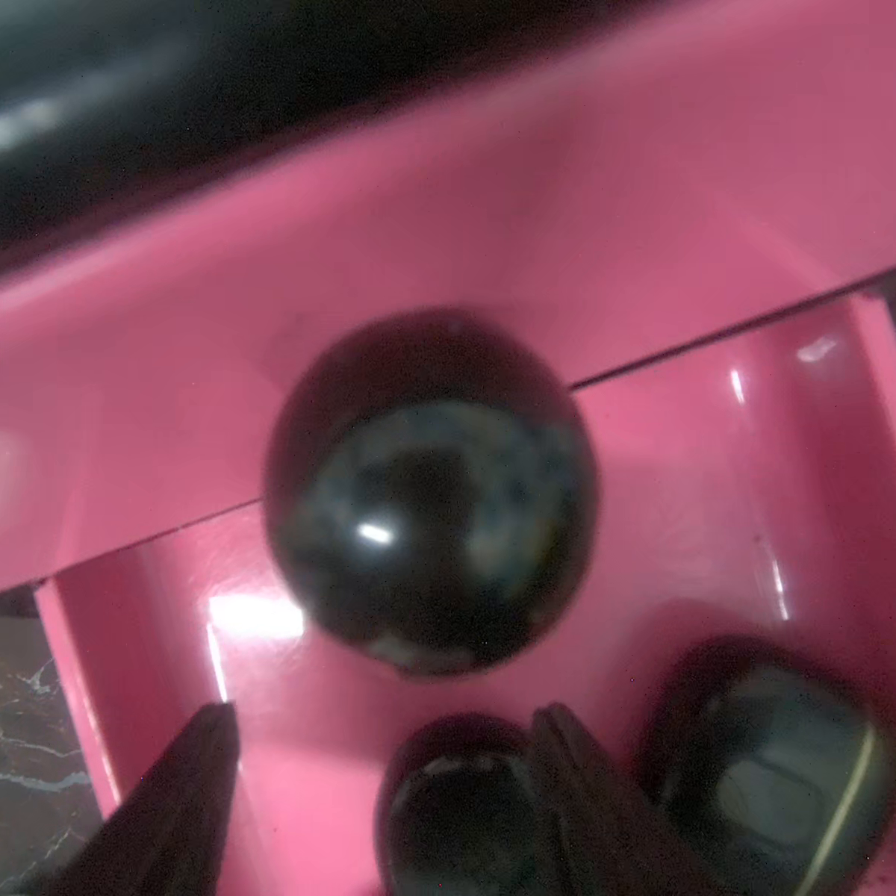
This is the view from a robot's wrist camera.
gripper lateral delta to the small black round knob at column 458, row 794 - 1.7 centimeters right
